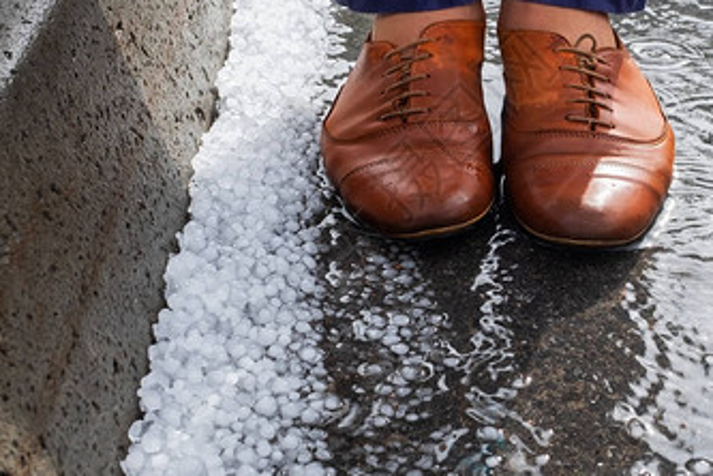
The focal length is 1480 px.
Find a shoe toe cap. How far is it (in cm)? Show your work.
Location: (585, 202)
Endpoints: (510, 196), (660, 206)
Apparent size = sqrt((660 - 510)^2 + (206 - 196)^2) = 150 px
Real size: about 9.1 cm
Depth = focal length * real size / apparent size = 1480 * 9.1 / 150 = 89.8 cm
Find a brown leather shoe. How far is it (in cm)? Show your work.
Location: (414, 136)
Endpoints: (399, 236), (433, 24)
Apparent size = sqrt((433 - 399)^2 + (236 - 24)^2) = 215 px
Real size: about 13.6 cm
Depth = focal length * real size / apparent size = 1480 * 13.6 / 215 = 93.6 cm
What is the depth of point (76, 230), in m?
0.764
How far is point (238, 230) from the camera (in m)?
0.922
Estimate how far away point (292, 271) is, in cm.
89.7
